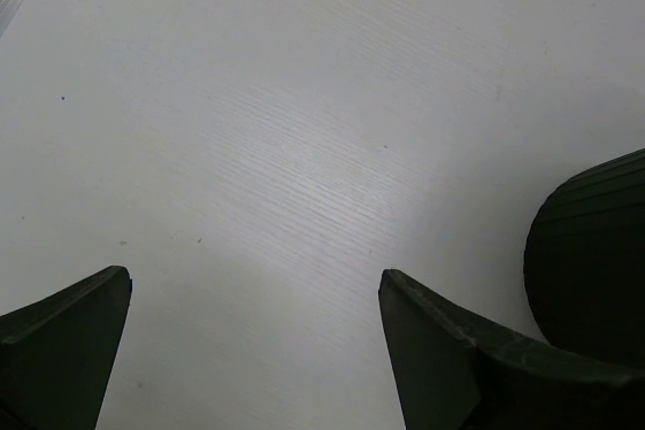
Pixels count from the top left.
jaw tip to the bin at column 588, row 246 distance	10 in
